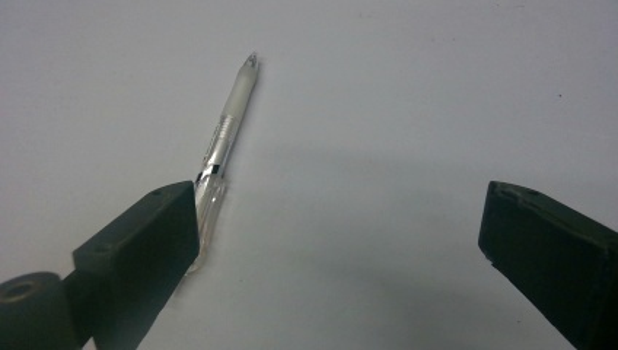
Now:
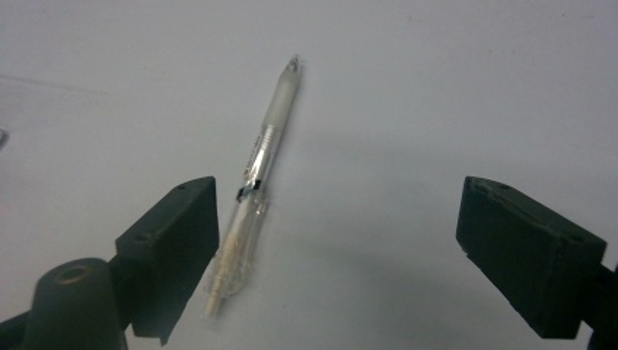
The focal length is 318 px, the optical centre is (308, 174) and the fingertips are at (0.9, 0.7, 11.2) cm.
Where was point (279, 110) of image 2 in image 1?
[238, 101]
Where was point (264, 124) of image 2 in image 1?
[223, 115]
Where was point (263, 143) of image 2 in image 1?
[221, 132]
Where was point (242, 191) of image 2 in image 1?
[200, 176]
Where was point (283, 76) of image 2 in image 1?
[241, 71]
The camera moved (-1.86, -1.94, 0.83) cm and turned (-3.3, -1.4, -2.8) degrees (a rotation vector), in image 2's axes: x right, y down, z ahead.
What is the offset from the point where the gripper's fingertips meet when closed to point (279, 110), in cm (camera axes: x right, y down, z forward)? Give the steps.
Match in image 1: (238, 101)
Lens distortion: small
With the camera's turn undone = (238, 101) rotated by (3.3, 1.4, 2.8) degrees = (249, 79)
Shift in y = 79 − 110 = -31 px
Pixels from centre = 79 − 174 = -95 px
Depth = (focal length × move down − pixels from centre × move ahead) / shift = (318 × (-1.94) − (-95) × 0.83) / (-31) = (-616.92 − (-78.85)) / (-31) = -538.07 / (-31) = 17.4 cm
Right of the camera = (x − centre x) × depth / focal length = (279 − 308) × 17.4 / 318 = -1.6 cm
Down from the camera = (y − centre y) × depth / focal length = (110 − 174) × 17.4 / 318 = -3.5 cm
From the fingertips = (right, down, depth) − fingertips = (-1.6, -3.5, 17.4) − (0.9, 0.7, 11.2) = (-2.5, -4.2, 6.2) cm
Between the fingers? no
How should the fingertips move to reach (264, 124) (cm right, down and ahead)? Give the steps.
Match in image 1: (223, 115)
Lens distortion: small
With the camera's turn undone = (223, 115) rotated by (3.3, 1.4, 2.8) degrees = (234, 92)
Shift in y = 92 − 124 = -32 px
Pixels from centre = 92 − 174 = -82 px
Depth = (focal length × move down − pixels from centre × move ahead) / shift = (318 × (-1.94) − (-82) × 0.83) / (-32) = (-616.92 − (-68.06)) / (-32) = -548.86 / (-32) = 17.2 cm
Right of the camera = (x − centre x) × depth / focal length = (264 − 308) × 17.2 / 318 = -2.4 cm
Down from the camera = (y − centre y) × depth / focal length = (124 − 174) × 17.2 / 318 = -2.7 cm
From the fingertips = (right, down, depth) − fingertips = (-2.4, -2.7, 17.2) − (0.9, 0.7, 11.2) = (-3.3, -3.4, 6.0) cm
Between the fingers? no
